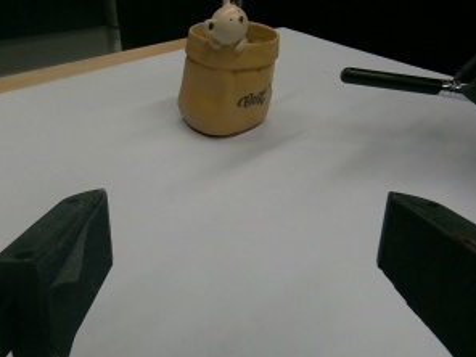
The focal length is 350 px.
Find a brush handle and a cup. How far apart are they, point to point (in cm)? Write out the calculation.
Brush handle: at (393, 79), depth: about 26.8 cm
Cup: at (227, 79), depth: about 27.2 cm
Difference in the image plane: about 12.8 cm
Depth difference = 27.2 - 26.8 = 0.4 cm
Straight-line distance = sqrt(difference in the image plane^2 + depth difference^2) = sqrt(12.8^2 + 0.4^2) = 12.8 cm
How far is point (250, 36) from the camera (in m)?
0.312
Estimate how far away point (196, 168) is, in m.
0.268
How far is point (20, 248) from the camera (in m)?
0.066
